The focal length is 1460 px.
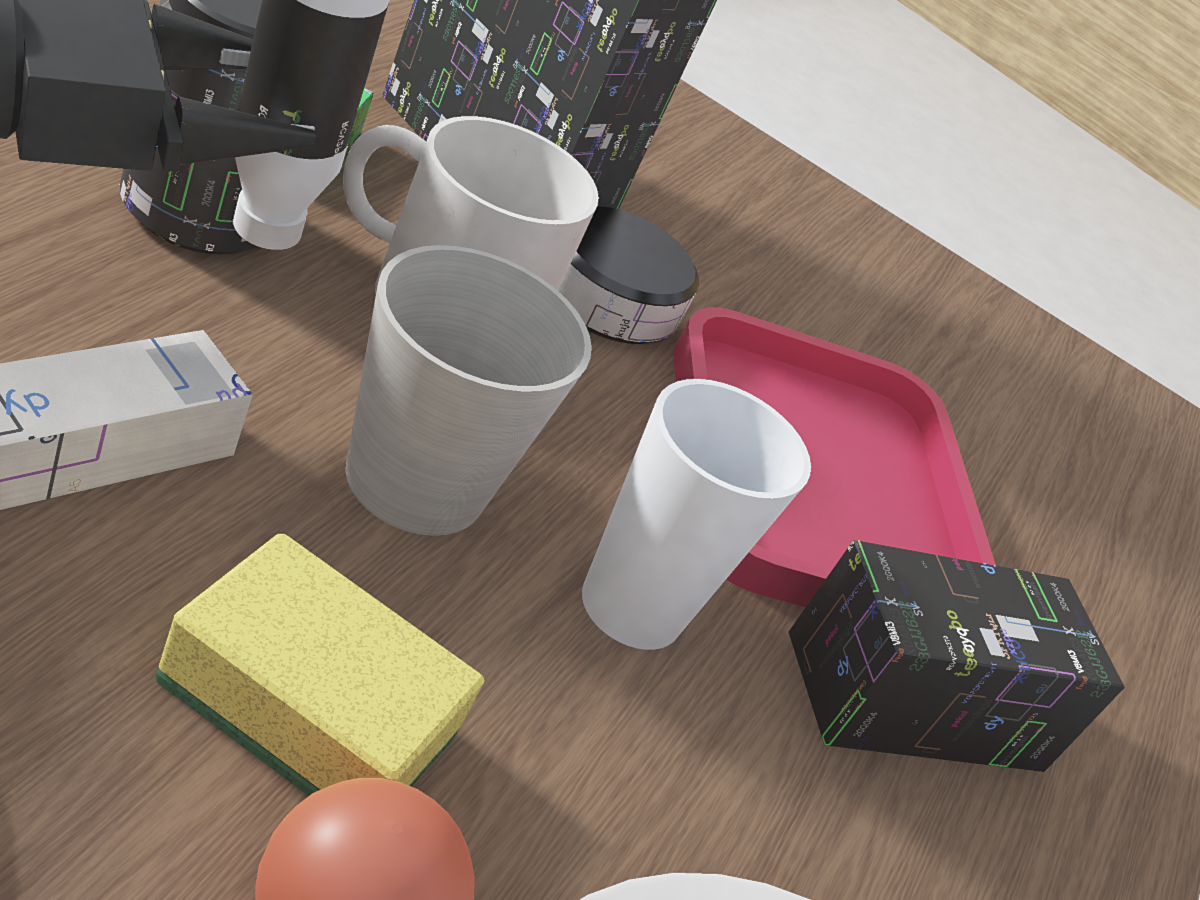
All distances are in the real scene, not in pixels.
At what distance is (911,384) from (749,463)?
25.9cm

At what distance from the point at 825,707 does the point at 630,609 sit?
0.10 meters

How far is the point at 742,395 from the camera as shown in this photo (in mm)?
605

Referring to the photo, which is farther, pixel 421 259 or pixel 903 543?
pixel 903 543

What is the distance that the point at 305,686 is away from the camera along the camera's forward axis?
1.629 feet

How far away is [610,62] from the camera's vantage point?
0.75 meters

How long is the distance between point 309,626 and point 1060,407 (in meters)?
0.58

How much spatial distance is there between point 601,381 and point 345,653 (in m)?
0.28

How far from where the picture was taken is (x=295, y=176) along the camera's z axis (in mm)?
605

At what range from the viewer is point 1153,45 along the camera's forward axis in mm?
3681

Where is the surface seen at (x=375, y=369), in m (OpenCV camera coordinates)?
(-0.089, -0.032, 0.583)

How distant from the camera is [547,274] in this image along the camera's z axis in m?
0.71

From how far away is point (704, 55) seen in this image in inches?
127.23

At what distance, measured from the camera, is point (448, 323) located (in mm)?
637

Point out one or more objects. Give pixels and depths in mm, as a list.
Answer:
- can [629, 278]: 776 mm
- cup [445, 415]: 570 mm

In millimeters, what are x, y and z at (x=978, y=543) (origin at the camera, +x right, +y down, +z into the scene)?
(193, 48, 746)

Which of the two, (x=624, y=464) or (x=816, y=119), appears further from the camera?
(x=816, y=119)

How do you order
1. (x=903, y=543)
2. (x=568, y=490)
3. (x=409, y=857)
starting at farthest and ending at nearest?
(x=903, y=543)
(x=568, y=490)
(x=409, y=857)
